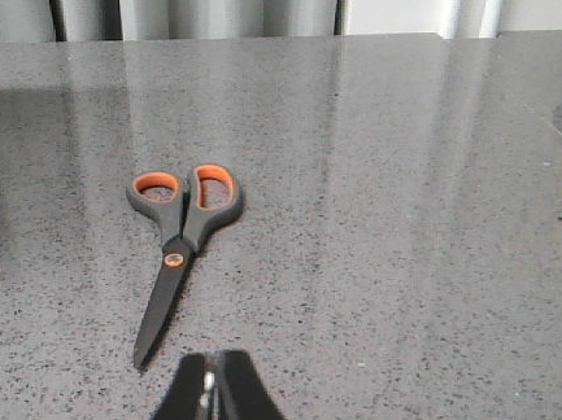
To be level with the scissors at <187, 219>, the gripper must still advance 0.276 m.
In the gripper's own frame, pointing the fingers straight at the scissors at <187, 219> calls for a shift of 0.015 m left and 0.066 m down.
